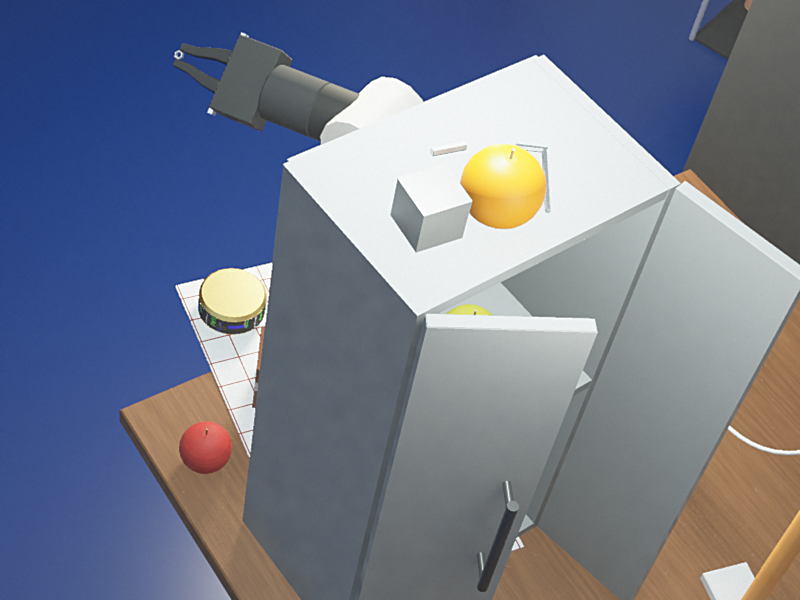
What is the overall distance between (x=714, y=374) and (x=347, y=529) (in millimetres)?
382

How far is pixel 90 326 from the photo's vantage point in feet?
8.68

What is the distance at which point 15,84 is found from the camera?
9.858 feet

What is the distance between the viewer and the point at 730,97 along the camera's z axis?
203.3 centimetres

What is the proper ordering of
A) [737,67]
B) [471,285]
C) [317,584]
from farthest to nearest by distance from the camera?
[737,67]
[317,584]
[471,285]

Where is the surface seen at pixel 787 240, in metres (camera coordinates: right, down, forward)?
(0.533, -0.082, 2.040)

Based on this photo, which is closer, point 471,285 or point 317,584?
point 471,285

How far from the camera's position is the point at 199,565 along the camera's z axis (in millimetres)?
2377

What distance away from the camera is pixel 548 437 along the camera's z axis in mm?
1287

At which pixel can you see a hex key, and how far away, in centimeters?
(545,167), 127.7 centimeters

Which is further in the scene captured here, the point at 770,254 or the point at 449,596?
the point at 449,596

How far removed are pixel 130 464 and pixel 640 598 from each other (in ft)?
3.51

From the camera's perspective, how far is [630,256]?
1372mm

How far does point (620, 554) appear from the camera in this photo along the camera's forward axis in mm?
1636

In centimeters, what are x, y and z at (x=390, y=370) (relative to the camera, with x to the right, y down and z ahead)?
(-0.8, 5.9, 123.3)

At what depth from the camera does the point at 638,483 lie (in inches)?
60.91

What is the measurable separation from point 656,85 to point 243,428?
181.2cm

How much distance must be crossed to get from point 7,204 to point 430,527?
165.2 cm
